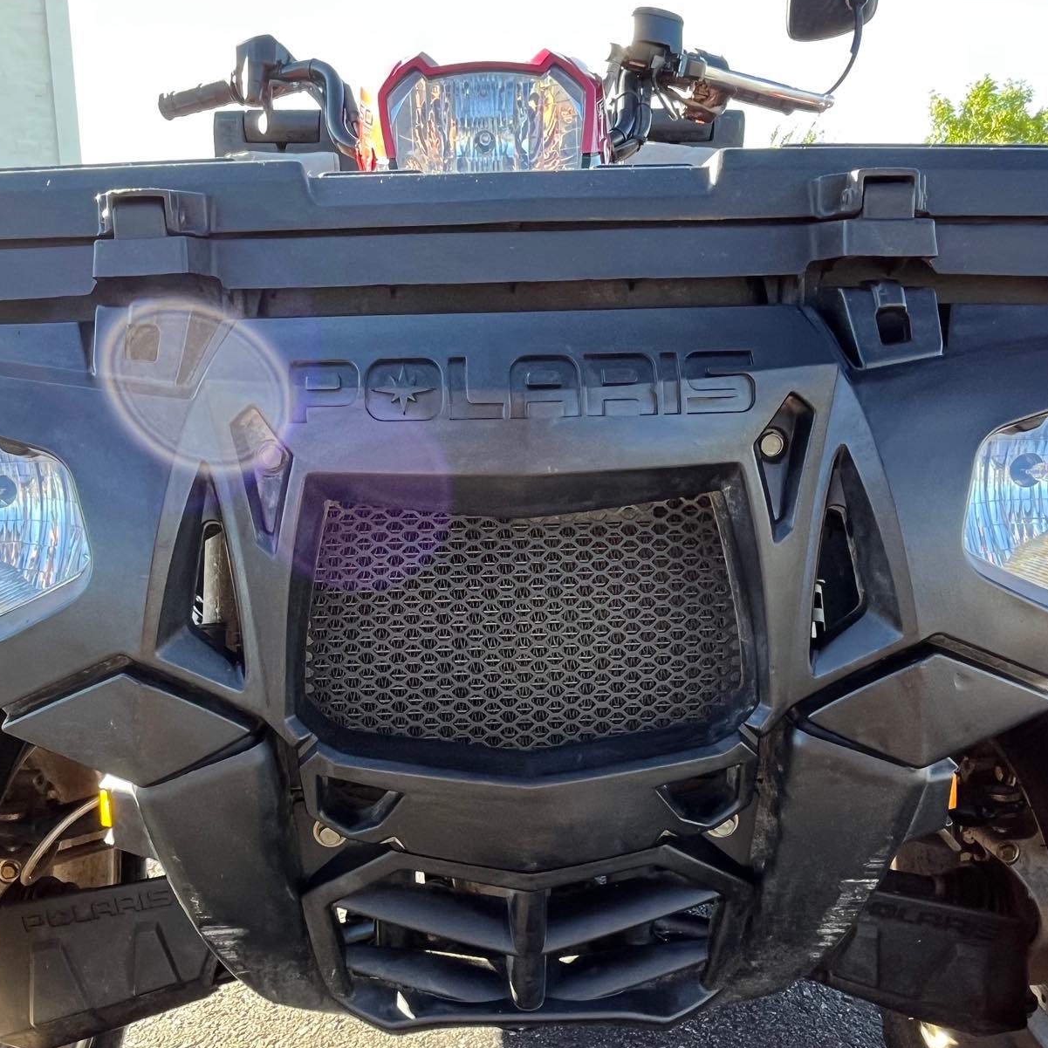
Q1. Report the depth value at the front bumper at x=516, y=459. I need it in centimeters.
A1. 86 cm

Q2. Let me know the depth of the black plastic rack lid at x=514, y=195. I need it in centimeters.
A2. 93 cm

Q3. I need the actual distance from the front bumper at x=516, y=459 to the black plastic rack lid at x=514, y=195, not the on-screen one. I need it in centimeters.
A3. 19 cm

Q4. i need the depth for the point at x=645, y=965
I need it in centimeters.
A4. 103 cm

Q5. Distance of the point at x=640, y=355 relative to the black grille mesh at x=524, y=625 (centimeters)?
A5. 19 cm

